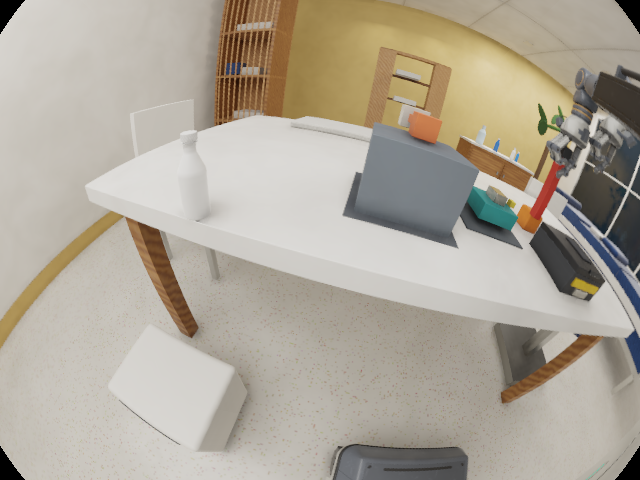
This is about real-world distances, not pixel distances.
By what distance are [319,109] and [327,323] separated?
398.2 centimetres

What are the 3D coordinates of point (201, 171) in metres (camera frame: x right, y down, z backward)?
(-0.174, -0.101, -0.296)

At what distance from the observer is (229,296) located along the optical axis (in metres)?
1.127

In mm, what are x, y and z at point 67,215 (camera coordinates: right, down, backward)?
(-1790, -174, -902)

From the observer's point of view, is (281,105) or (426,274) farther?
(281,105)

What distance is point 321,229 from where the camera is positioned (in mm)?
365

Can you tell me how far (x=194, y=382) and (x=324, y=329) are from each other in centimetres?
68.7

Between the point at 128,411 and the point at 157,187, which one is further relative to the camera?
the point at 128,411

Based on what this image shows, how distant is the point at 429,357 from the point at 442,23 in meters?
4.809

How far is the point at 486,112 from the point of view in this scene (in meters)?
3.000

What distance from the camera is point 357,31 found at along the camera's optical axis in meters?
2.797

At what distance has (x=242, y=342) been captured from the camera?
0.938 m

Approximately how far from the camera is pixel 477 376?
2.887 feet

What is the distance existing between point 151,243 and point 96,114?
57.23 inches

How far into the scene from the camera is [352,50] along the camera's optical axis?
3.044m

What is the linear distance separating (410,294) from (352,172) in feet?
1.277

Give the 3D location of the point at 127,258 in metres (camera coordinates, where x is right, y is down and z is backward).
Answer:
(-1.293, 0.124, -1.157)

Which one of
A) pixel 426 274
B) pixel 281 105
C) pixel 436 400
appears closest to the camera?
pixel 426 274

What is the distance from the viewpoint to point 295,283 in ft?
4.188

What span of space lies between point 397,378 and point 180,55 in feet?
9.723

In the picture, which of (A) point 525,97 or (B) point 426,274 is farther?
(A) point 525,97

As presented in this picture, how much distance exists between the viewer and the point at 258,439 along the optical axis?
609 mm

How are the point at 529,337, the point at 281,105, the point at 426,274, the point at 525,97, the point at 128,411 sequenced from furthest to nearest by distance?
the point at 525,97 → the point at 281,105 → the point at 529,337 → the point at 128,411 → the point at 426,274
